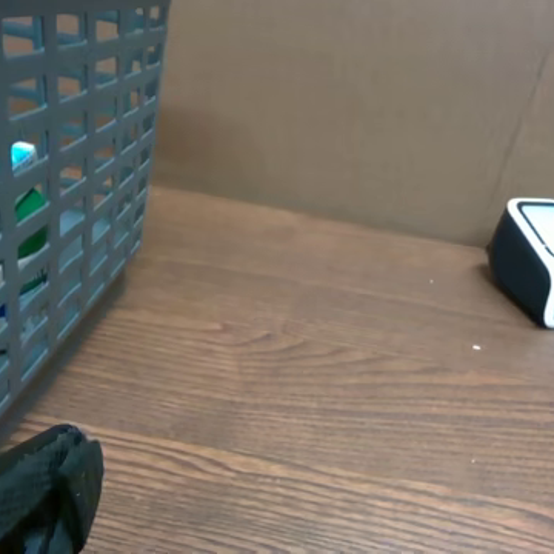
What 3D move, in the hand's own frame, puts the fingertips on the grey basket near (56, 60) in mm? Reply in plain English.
114 millimetres to the left, 62 millimetres up and 155 millimetres forward in the gripper frame.
